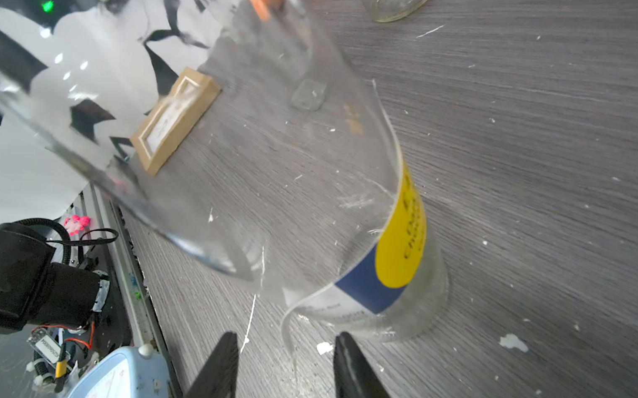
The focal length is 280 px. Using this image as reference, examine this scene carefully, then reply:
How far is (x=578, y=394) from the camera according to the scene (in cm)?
14.0

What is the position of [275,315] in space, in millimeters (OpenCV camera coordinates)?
(-35, 84, 220)

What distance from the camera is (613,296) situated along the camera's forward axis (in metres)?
0.147

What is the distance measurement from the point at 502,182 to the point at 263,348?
0.638 feet

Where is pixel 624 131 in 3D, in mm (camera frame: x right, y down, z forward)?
(165, -35, 170)

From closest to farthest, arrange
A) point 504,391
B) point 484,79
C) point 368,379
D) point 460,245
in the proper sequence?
point 368,379 → point 504,391 → point 460,245 → point 484,79

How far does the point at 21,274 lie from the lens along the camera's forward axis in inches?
9.64

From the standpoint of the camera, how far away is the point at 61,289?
0.922 feet

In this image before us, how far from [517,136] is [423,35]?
5.13 inches

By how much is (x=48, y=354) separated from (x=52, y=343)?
0.013 m

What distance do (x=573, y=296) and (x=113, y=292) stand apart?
405 millimetres

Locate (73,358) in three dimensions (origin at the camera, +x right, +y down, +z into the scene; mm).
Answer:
(-274, 167, 294)

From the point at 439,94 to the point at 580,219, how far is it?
0.391 ft

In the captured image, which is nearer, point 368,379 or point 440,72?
point 368,379

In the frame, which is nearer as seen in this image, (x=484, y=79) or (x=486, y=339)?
(x=486, y=339)

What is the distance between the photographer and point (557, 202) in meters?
0.170

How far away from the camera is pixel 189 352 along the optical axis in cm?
24.3

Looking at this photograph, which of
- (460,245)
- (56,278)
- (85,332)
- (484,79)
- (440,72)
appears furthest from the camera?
(85,332)

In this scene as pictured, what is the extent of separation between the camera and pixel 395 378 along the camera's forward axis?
6.71 inches

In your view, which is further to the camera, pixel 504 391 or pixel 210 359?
pixel 504 391

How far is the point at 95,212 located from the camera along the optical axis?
0.452m

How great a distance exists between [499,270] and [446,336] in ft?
0.148

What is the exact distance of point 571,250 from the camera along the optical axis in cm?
16.0
